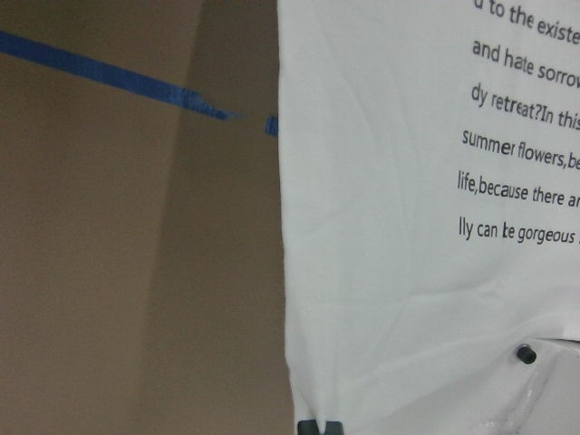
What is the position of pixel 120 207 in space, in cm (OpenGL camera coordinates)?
(-9.5, 0.7, -23.6)

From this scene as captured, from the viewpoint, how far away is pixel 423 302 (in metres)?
0.231

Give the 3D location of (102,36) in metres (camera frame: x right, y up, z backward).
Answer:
(-0.095, 0.093, -0.213)

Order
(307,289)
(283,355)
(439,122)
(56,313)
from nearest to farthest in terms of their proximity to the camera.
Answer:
(307,289), (439,122), (56,313), (283,355)

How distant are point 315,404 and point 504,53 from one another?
0.656ft

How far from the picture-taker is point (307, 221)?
0.182 meters

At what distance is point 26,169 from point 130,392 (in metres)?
0.147

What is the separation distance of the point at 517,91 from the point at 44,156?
25.8 centimetres

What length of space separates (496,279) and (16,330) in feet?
0.919

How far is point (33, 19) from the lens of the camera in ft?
0.679

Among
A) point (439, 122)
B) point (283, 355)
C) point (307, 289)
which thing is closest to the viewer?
point (307, 289)

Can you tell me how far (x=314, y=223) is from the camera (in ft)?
0.603

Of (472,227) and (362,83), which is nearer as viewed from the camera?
(362,83)

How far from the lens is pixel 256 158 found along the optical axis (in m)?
0.239

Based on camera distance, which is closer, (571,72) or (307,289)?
(307,289)

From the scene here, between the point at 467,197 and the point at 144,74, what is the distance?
185 mm

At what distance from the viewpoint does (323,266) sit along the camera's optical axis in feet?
0.606

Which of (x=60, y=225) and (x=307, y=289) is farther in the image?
(x=60, y=225)

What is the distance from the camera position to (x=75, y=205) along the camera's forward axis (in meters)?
0.232

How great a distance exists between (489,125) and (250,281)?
16.3 cm

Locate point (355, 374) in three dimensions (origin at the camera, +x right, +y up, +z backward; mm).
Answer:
(32, -76, -208)

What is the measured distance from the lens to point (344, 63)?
0.619 ft

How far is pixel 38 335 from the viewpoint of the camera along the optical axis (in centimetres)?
24.4
